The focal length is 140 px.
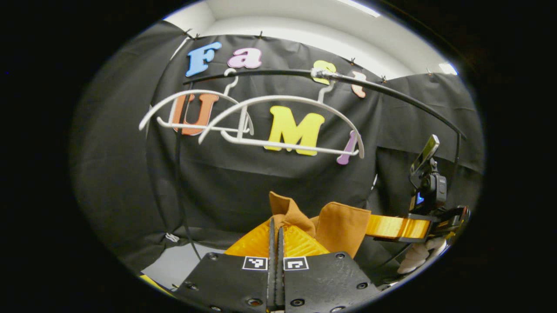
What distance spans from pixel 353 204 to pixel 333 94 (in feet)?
2.85

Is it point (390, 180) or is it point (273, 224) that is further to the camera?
point (390, 180)

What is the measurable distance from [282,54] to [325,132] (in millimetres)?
652

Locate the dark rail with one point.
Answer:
[395,94]

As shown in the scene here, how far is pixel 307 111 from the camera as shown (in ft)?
2.44

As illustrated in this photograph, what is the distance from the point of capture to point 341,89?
0.73 metres

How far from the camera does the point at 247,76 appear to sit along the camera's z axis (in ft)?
2.15

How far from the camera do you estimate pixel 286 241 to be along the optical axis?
0.318 ft

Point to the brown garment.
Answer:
[341, 226]

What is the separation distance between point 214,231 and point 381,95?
1699 millimetres

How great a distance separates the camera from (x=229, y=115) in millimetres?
683

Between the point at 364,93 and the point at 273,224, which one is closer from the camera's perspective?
the point at 273,224

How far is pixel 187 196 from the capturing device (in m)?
0.75

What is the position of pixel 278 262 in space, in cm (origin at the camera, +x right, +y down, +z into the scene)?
(0.0, 7.6, 6.7)

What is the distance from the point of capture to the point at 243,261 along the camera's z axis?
61 millimetres

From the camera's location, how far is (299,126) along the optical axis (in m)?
0.76

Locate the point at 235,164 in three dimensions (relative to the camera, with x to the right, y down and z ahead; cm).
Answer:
(-24.2, 3.1, 75.6)

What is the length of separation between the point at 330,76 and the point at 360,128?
0.71 metres

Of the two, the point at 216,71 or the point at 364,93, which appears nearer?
the point at 216,71
